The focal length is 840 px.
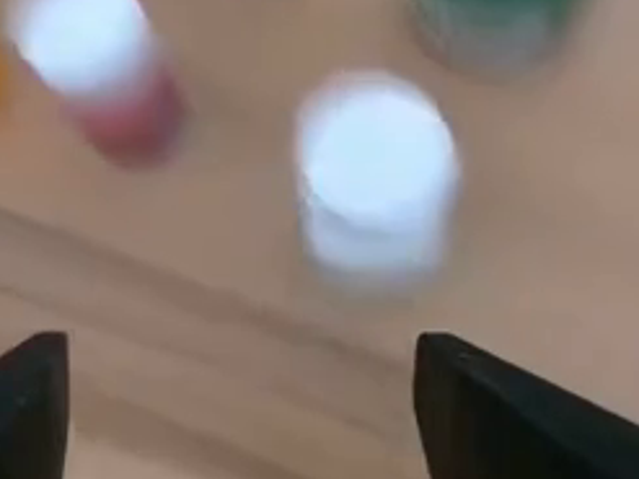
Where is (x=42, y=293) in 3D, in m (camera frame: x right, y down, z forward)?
(-0.118, 0.023, 0.344)

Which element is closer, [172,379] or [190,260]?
[190,260]

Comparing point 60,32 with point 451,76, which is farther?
point 451,76

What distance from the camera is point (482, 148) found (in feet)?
1.02

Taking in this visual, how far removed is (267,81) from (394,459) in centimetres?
15.1

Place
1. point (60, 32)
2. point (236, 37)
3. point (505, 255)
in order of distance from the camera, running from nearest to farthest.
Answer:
point (60, 32), point (505, 255), point (236, 37)

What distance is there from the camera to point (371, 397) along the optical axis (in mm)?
333

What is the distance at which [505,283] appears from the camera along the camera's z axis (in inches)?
11.73

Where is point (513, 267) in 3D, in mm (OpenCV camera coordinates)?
(64, 9, 299)

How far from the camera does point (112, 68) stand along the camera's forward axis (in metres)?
0.24

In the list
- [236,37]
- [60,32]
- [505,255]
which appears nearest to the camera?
[60,32]

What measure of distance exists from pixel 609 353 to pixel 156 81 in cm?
17.3

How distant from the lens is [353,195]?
21.6cm

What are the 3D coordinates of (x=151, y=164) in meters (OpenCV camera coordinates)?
(-0.064, -0.028, 0.310)

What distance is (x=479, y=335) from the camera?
0.29 m

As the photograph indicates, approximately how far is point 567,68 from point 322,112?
13.1cm

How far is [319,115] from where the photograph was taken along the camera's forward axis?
0.22 meters

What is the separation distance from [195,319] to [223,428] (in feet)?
0.15

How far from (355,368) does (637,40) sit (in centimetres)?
15.7

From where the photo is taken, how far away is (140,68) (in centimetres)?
25.5

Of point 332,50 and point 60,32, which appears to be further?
point 332,50

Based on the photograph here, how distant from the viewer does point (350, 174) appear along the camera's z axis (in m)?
0.22

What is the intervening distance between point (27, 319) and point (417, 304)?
163mm
